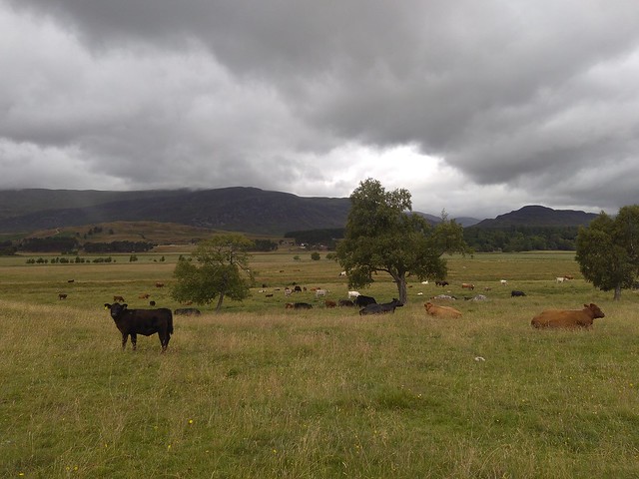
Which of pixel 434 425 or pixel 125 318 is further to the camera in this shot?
pixel 125 318

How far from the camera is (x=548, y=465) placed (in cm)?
552

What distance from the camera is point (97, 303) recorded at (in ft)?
143

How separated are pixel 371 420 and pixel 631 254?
125ft

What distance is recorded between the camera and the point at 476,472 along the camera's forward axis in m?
5.26

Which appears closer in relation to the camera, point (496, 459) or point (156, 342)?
point (496, 459)

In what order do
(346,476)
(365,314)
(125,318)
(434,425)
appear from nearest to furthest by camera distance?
(346,476) < (434,425) < (125,318) < (365,314)

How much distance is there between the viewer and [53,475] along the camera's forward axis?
5.24 metres

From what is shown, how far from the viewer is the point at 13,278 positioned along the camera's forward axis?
74.2 meters

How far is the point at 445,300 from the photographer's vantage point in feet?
117

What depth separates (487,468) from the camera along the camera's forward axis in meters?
5.36

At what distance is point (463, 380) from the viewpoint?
962cm

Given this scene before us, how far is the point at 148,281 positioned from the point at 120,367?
64980 mm

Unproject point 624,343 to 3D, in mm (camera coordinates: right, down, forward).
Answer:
(10663, 3648, 13547)

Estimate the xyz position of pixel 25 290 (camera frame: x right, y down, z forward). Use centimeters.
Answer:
(-4320, 756, 5694)

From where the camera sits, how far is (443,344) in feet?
45.9

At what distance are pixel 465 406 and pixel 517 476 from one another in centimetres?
266

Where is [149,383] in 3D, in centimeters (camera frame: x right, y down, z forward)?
(-414, 351, 942)

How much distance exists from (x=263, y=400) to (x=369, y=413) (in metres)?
2.27

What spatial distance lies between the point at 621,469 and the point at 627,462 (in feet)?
1.10

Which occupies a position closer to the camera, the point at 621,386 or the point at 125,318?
the point at 621,386

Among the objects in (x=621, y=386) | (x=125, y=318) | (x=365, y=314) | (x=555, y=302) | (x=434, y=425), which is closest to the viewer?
(x=434, y=425)

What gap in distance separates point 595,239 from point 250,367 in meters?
35.8
